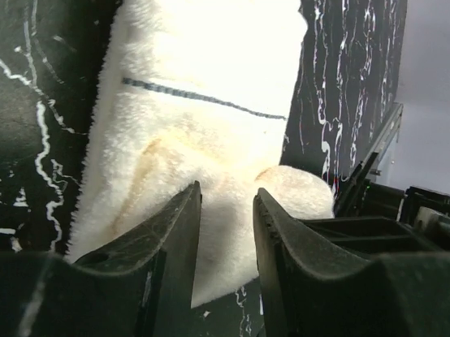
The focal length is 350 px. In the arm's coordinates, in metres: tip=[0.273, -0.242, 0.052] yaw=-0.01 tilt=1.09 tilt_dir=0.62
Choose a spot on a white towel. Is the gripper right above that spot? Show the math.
White towel: pixel (198, 76)
Where the gripper would land: (206, 188)
Offset right in the image ≈ 0.005 m (measured in the arm's xy plane; from this camera angle, the point appears left of the landing spot)
Offset up in the image ≈ 0.048 m
Image right, in the arm's axes = (cos(yaw), sin(yaw)) = (cos(-0.01), sin(-0.01)) = (1.000, -0.010)
Image up, in the arm's axes = (-sin(yaw), cos(yaw)) = (0.010, 1.000)
Move = offset right × image right + offset up × image up = 0.005 × (1.000, -0.010) + 0.048 × (0.010, 1.000) = (0.005, 0.048) m
Target = tip + move = (0.273, -0.242) + (0.005, 0.048) = (0.278, -0.194) m
Distance to move = √(0.005² + 0.048²) = 0.048 m
Lined up (within 0.02 m)? 0.048 ≥ 0.02, so no
